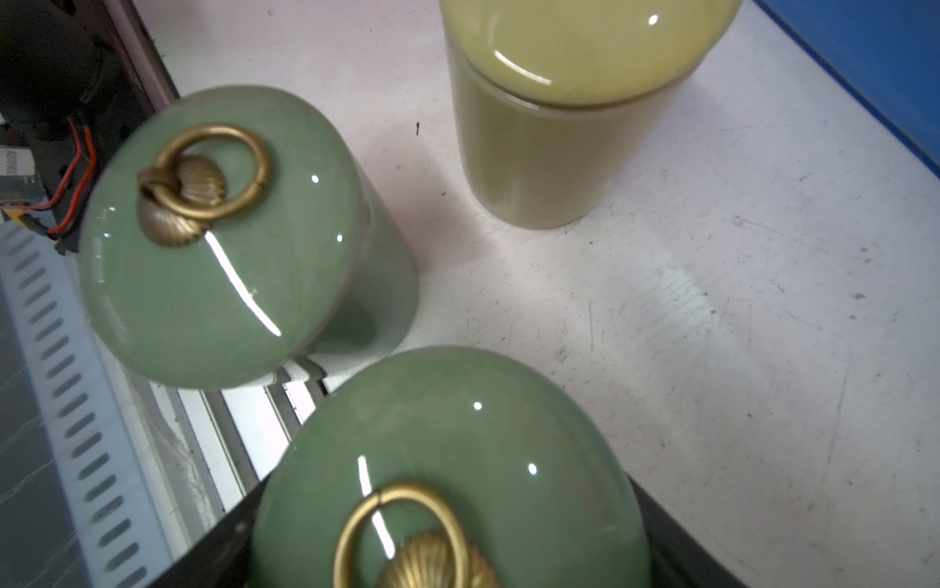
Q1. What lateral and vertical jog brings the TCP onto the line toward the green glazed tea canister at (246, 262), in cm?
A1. 4.9 cm to the left and 6.0 cm up

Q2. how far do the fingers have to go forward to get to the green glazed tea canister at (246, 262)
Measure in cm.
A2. about 0.8 cm

